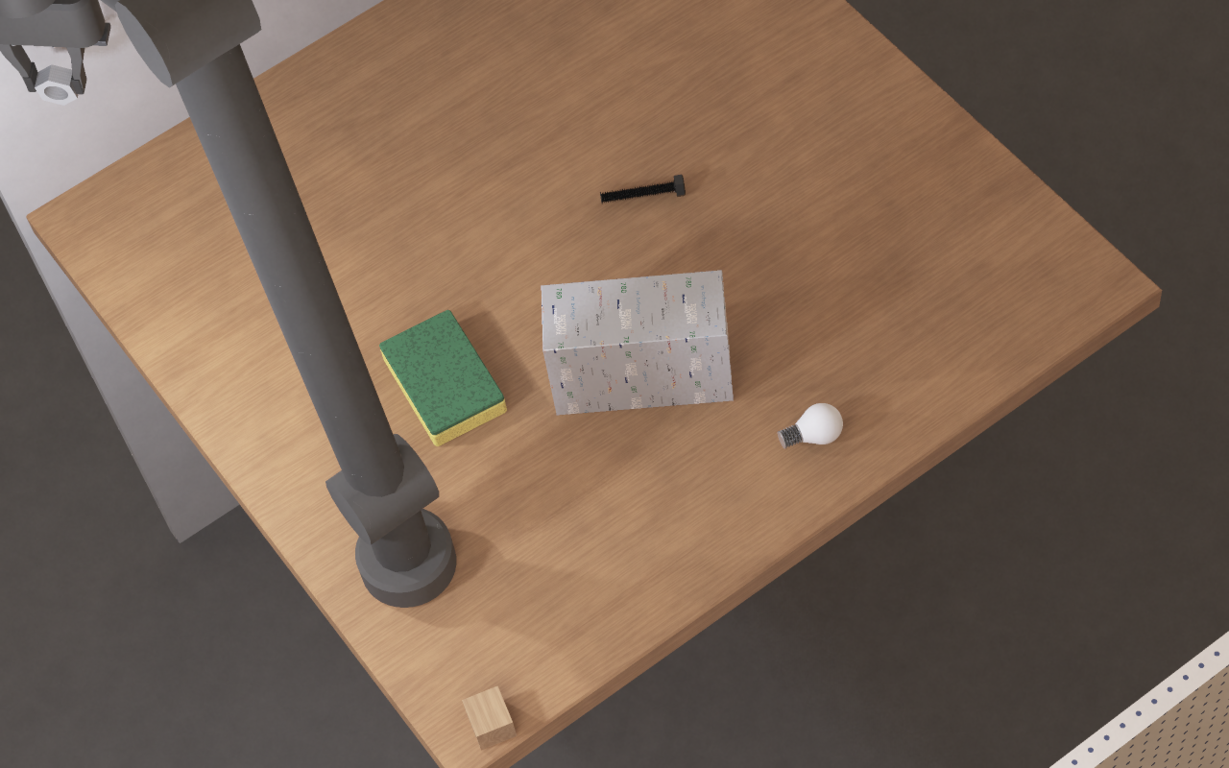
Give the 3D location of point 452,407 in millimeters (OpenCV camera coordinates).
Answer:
(-139, 20, 2099)

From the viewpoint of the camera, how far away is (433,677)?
199.2cm

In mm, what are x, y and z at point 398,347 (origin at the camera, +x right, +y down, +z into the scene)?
(-189, -32, 2138)

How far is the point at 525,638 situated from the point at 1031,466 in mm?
950

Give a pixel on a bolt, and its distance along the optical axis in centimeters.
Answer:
(646, 190), 221.9 centimeters

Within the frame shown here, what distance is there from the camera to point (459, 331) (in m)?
2.14

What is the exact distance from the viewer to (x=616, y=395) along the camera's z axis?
6.859ft

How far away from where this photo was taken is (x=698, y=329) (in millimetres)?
2024

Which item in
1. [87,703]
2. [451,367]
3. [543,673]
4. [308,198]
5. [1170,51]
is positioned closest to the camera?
[543,673]

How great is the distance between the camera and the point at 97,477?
9.440ft

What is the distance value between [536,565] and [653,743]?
25.50 inches

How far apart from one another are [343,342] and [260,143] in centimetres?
21.6

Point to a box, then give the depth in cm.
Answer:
(637, 342), 202.3 cm

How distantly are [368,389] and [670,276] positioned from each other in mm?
343

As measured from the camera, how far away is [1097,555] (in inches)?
106.42

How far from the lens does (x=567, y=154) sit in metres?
2.27

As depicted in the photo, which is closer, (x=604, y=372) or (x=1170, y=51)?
(x=604, y=372)

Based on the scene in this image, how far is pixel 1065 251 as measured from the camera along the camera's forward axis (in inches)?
84.96

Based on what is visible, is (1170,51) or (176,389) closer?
(176,389)
